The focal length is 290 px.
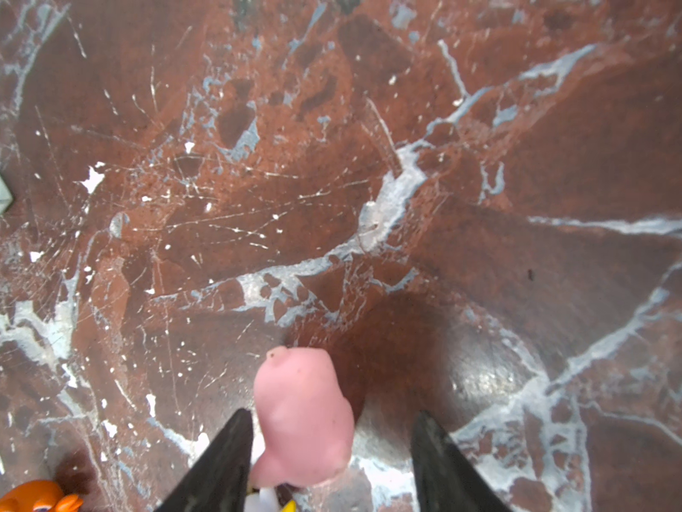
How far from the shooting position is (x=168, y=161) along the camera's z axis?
0.120 m

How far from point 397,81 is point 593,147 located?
6.6 cm

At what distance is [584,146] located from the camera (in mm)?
95

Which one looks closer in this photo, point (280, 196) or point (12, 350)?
point (280, 196)

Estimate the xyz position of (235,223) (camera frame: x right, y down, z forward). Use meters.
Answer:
(-0.044, -0.012, 0.117)

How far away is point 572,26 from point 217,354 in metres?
0.167

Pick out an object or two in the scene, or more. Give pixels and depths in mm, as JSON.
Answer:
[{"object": "pink pig", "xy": [301, 421], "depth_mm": 94}]

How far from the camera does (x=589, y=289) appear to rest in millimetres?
98

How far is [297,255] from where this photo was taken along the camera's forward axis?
11.3 centimetres

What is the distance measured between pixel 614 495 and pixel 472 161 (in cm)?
11.5

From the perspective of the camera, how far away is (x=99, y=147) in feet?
0.410

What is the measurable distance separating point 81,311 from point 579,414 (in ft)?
0.684

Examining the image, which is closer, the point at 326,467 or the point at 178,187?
the point at 326,467

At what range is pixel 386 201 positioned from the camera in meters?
0.106

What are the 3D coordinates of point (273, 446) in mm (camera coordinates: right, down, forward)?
(-23, 60, 96)

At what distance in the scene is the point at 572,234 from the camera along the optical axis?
3.84 inches

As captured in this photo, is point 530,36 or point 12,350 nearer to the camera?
point 530,36

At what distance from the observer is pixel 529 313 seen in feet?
0.331
